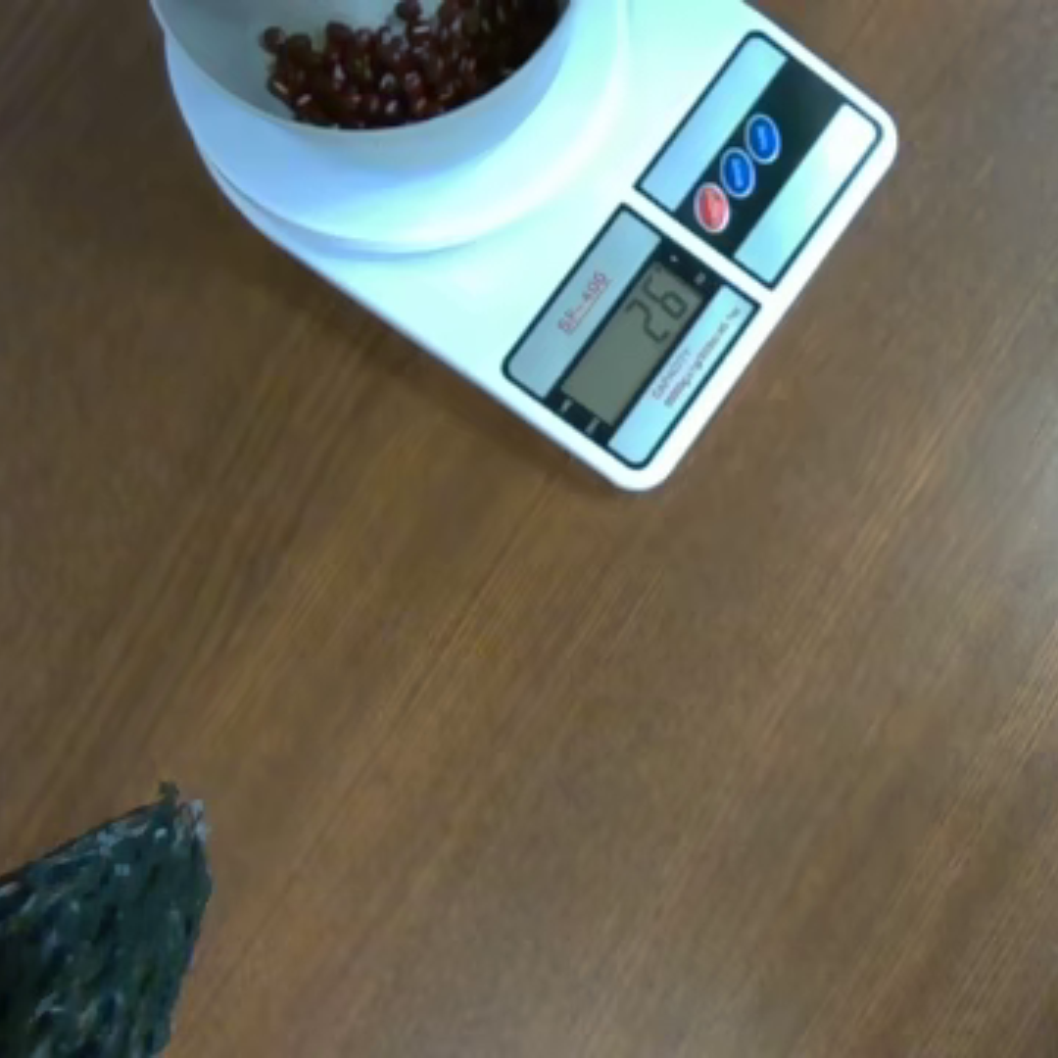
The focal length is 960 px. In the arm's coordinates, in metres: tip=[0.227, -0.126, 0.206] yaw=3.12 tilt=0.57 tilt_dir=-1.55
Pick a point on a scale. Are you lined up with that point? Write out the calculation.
Scale: at (589, 260)
Going straight down, the gripper lands at: (677, 712)
Gap right in the image: about -0.029 m
Gap up in the image: about 0.142 m
Image right, in the arm's axes = (cos(yaw), sin(yaw)) = (cos(3.12), sin(3.12)) = (-1.000, 0.022)
Image up, in the arm's axes = (-sin(yaw), cos(yaw)) = (-0.022, -1.000)
Move = gap right * image right + gap up * image up = -0.029 * (-1.000, 0.022) + 0.142 * (-0.022, -1.000) = (0.026, -0.143) m
Goal = tip + move = (0.227, -0.126) + (0.026, -0.143) = (0.253, -0.269) m
Length of the move = sqrt(0.026^2 + (-0.143)^2) = 0.145 m
Lined up (within 0.02 m)? 0.145 >= 0.02, so no
